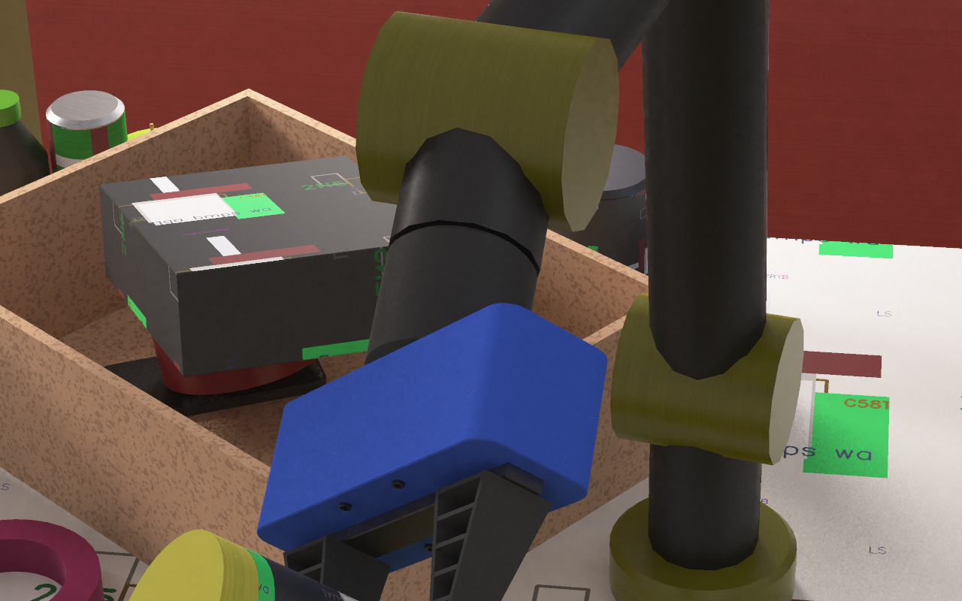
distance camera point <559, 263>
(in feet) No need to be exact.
5ft
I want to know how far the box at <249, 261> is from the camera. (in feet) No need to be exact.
5ft
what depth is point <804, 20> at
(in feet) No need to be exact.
7ft
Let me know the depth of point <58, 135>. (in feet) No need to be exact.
6ft
